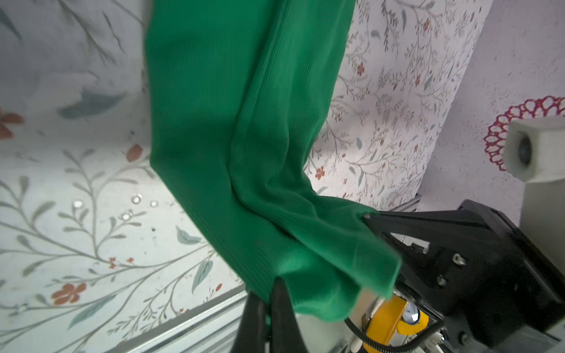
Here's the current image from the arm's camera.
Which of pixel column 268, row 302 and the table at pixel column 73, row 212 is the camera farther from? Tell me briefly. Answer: The table at pixel column 73, row 212, I'd say.
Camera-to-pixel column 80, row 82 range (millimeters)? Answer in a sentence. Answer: I'd estimate 97mm.
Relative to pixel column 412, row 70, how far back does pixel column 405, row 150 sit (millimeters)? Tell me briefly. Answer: by 104mm
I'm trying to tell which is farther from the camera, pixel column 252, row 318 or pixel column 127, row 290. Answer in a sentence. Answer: I'd go with pixel column 127, row 290.
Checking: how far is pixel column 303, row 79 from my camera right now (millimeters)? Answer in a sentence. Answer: It's 169mm away.
